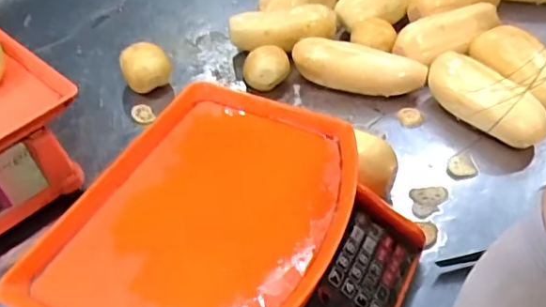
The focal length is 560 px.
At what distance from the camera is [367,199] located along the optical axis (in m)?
0.522

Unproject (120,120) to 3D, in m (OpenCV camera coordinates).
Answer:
(-0.213, -0.046, 0.790)

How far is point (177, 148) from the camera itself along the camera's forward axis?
55.5cm

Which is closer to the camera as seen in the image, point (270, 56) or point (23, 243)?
point (23, 243)

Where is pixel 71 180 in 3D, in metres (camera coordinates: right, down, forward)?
(-0.233, 0.031, 0.657)

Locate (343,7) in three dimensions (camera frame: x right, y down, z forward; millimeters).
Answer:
(106, -218, 828)

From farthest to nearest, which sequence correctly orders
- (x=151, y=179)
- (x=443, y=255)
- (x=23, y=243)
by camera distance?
(x=23, y=243)
(x=443, y=255)
(x=151, y=179)

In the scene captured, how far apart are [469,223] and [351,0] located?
0.395m

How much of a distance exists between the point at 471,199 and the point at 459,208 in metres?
0.021

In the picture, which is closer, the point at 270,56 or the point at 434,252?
the point at 434,252

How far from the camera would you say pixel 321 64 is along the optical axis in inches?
29.55

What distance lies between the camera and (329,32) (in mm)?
820

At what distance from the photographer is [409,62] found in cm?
74.6

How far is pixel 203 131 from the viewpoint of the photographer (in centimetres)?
57.2

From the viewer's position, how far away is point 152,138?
548mm

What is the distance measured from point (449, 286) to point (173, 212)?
27.9 centimetres

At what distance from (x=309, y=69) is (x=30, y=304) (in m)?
0.471

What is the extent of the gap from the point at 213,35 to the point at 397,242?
0.497 metres

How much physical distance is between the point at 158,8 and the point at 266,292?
2.220ft

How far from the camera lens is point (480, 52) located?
0.736 m

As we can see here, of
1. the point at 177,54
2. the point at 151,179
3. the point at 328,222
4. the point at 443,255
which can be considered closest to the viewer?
the point at 328,222

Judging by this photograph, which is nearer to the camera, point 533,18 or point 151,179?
point 151,179

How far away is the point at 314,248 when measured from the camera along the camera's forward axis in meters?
0.451
